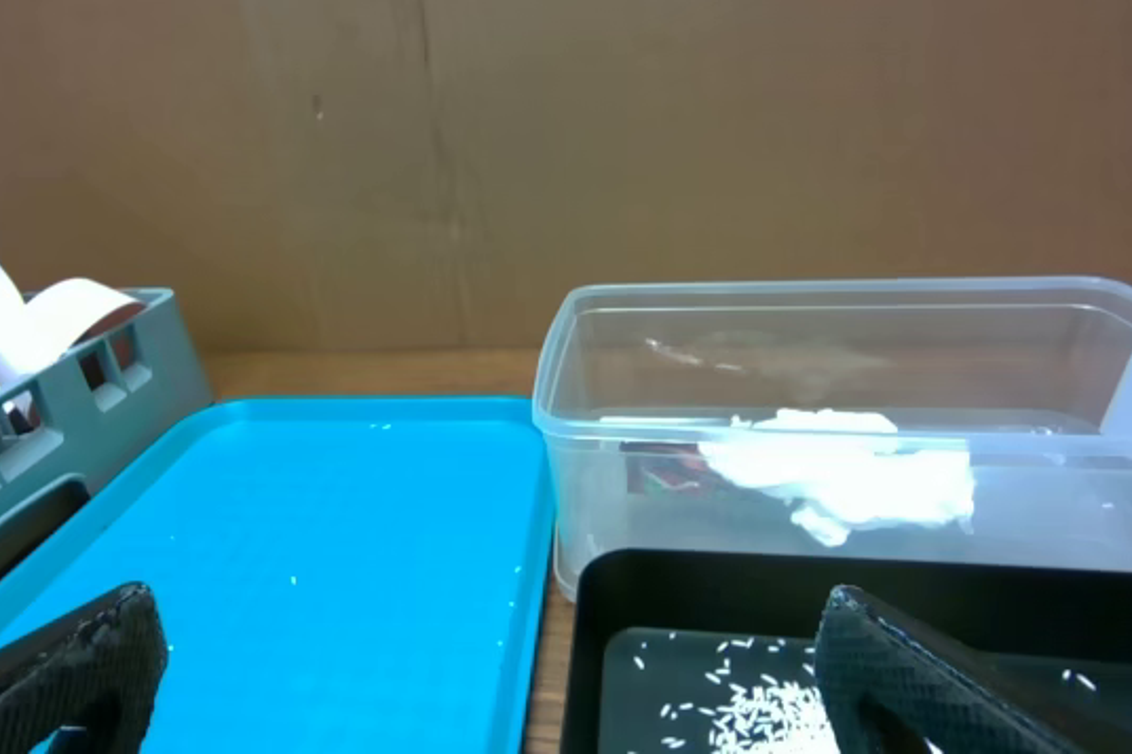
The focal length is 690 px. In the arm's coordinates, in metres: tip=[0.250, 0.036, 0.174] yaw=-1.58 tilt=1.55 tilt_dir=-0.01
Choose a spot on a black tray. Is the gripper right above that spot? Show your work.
Black tray: at (1052, 617)
Where the gripper would land: below the picture
Gap right in the picture ≈ 0.218 m
Gap up in the picture ≈ 0.139 m
Picture right, in the arm's axes = (cos(yaw), sin(yaw)) = (cos(-1.58), sin(-1.58)) = (-0.009, -1.000)
Picture up, in the arm's axes = (-sin(yaw), cos(yaw)) = (1.000, -0.009)
Move = gap right × picture right + gap up × picture up = 0.218 × (-0.009, -1.000) + 0.139 × (1.000, -0.009) = (0.137, -0.219) m
Target = tip + move = (0.250, 0.036) + (0.137, -0.219) = (0.387, -0.183) m
Distance to move = √(0.137² + (-0.219)²) = 0.258 m
Lined up (within 0.02 m)? 0.258 ≥ 0.02, so no
